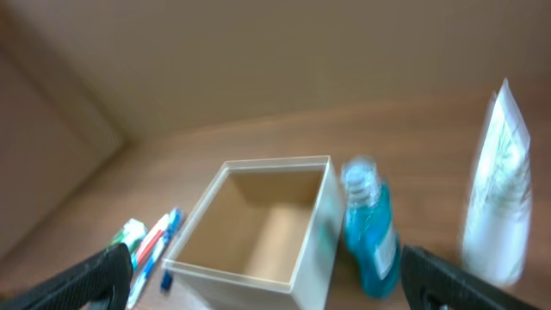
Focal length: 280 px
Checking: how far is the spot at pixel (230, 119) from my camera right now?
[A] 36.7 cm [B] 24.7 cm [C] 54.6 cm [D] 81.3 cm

[D] 81.3 cm

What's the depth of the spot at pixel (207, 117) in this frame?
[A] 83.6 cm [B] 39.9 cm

[A] 83.6 cm

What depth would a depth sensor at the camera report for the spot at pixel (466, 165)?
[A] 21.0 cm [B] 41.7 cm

[B] 41.7 cm

